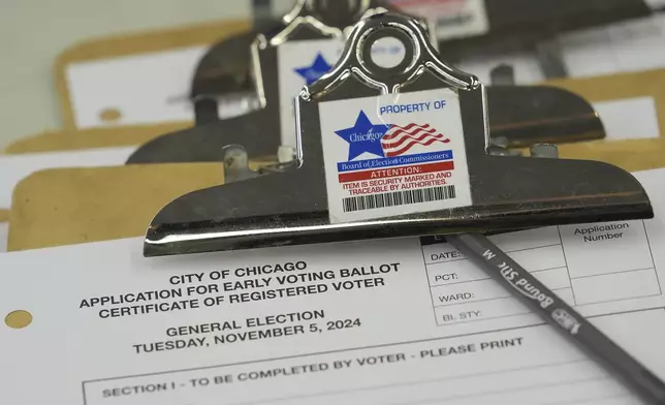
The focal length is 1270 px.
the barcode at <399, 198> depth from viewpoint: 38 cm.
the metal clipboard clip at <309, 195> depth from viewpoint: 38 cm.
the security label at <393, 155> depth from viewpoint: 38 cm.
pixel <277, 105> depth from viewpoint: 44 cm.
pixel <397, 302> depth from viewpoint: 38 cm.
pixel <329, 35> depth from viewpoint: 45 cm.
